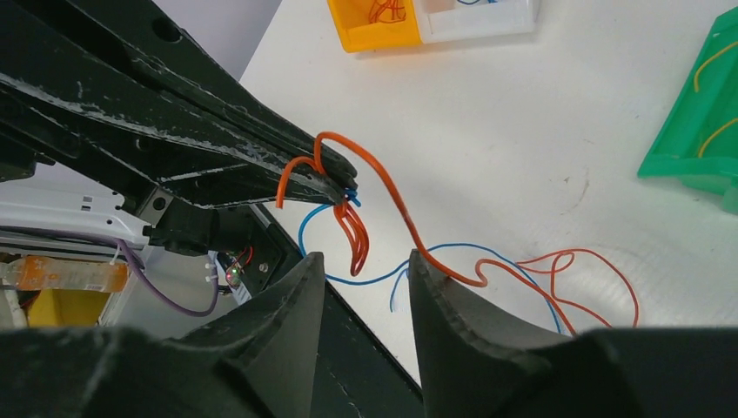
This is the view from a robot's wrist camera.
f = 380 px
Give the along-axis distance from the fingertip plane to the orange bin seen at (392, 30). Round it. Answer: 35 centimetres.
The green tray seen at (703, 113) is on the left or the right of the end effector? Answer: Right.
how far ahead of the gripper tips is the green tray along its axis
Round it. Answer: 12 centimetres.
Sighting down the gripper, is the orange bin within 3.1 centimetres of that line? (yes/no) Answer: No.
